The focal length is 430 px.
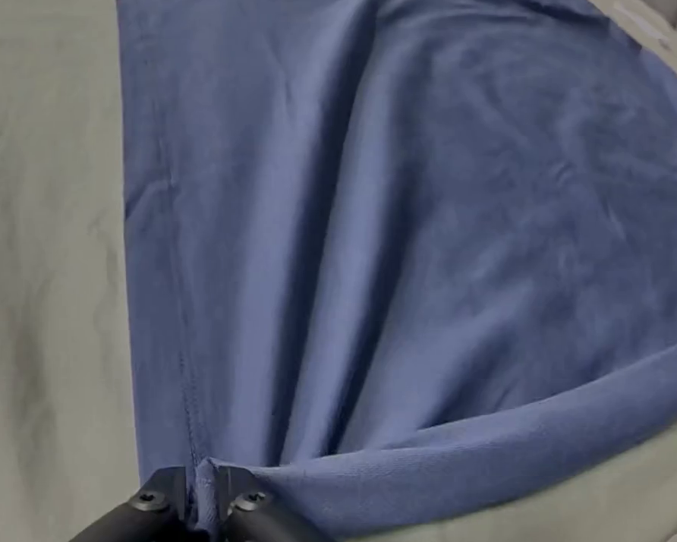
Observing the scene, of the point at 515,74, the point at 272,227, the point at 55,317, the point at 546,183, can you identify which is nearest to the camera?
the point at 55,317

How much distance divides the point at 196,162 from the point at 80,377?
0.106 meters

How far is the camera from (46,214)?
14.6 cm

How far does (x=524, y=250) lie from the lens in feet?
0.641

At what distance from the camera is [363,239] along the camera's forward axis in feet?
0.565

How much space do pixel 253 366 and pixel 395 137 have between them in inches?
5.51

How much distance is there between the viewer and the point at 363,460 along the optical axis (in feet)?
0.407

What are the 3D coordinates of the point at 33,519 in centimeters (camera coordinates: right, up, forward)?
(-8.2, -7.4, 8.8)

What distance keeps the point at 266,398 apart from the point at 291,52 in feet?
0.701

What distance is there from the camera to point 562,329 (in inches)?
7.00

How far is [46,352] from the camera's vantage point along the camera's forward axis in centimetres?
11.7

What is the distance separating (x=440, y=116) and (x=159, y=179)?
0.528 ft

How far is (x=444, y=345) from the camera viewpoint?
157 mm

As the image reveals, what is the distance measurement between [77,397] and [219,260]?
0.232ft

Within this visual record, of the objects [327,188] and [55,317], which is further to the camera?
[327,188]

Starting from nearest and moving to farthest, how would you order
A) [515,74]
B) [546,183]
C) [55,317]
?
1. [55,317]
2. [546,183]
3. [515,74]

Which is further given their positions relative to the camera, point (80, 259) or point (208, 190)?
point (208, 190)

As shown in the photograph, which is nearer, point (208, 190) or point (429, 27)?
point (208, 190)

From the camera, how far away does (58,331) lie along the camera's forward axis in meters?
0.122

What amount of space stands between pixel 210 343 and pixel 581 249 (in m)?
0.187

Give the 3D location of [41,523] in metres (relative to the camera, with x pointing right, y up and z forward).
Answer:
(-0.080, -0.075, 0.089)

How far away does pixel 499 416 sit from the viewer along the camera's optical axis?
146 millimetres

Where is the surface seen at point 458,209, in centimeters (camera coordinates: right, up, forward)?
(5.6, 2.8, 19.9)
